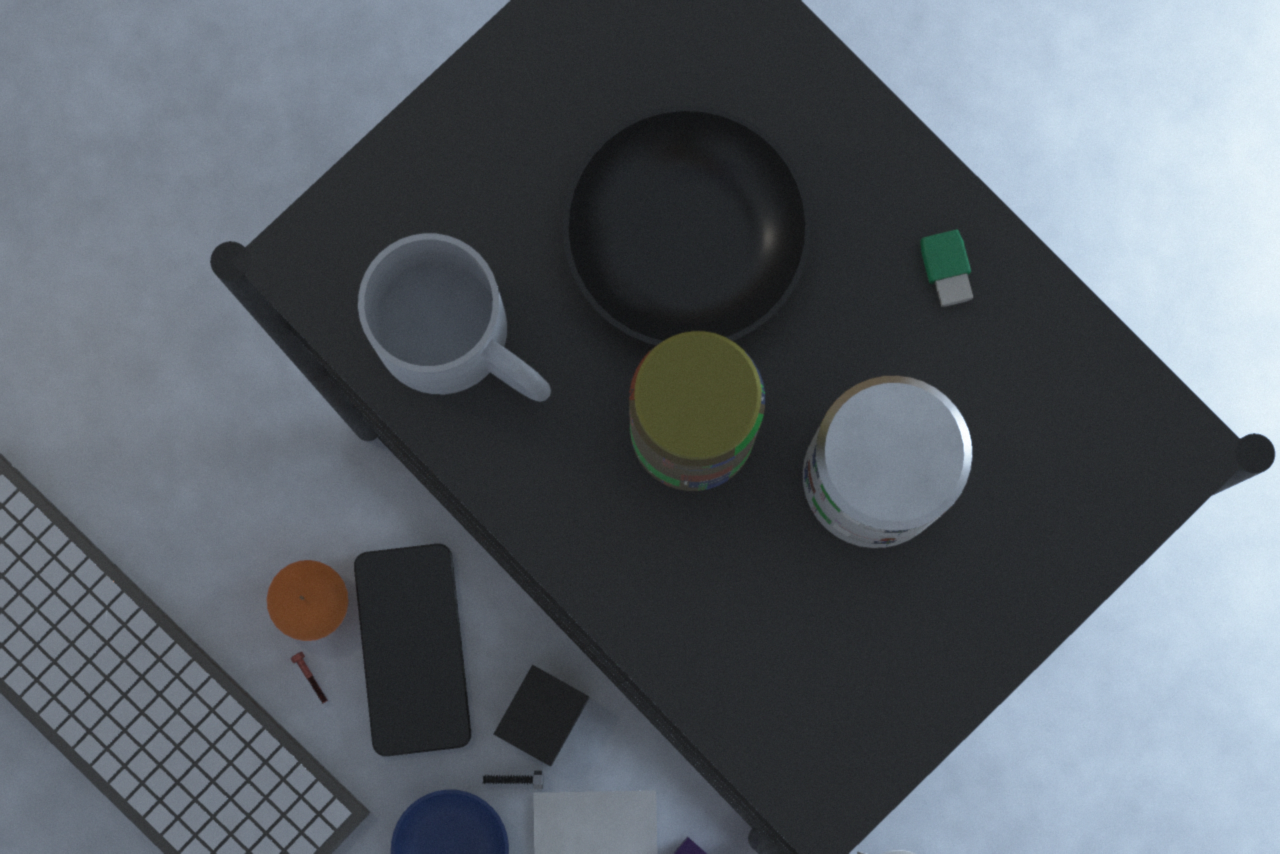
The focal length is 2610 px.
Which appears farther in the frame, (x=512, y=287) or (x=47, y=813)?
(x=47, y=813)

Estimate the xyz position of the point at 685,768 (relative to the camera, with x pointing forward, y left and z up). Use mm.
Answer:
(2008, -35, -262)

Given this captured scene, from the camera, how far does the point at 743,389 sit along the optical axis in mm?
1212

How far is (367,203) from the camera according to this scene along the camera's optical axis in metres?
1.363

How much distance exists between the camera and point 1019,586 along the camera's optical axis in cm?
133.7

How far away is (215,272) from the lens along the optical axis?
4.457 ft

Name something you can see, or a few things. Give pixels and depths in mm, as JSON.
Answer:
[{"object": "bolt", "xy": [308, 675], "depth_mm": 2010}, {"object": "block", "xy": [541, 715], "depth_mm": 1977}]

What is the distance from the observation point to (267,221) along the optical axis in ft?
6.768

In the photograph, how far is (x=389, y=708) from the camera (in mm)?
2006

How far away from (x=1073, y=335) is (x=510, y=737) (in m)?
0.754

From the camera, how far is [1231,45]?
2.080 m

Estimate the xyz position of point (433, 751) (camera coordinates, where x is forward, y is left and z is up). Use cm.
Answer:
(201.0, 15.9, -25.0)

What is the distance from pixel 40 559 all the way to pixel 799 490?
864mm

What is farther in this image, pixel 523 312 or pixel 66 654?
pixel 66 654

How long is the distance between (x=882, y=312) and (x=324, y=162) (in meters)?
0.820

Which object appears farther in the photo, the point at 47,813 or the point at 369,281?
the point at 47,813

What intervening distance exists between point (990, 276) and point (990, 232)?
0.023 metres

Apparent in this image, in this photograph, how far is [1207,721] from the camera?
2.013 m
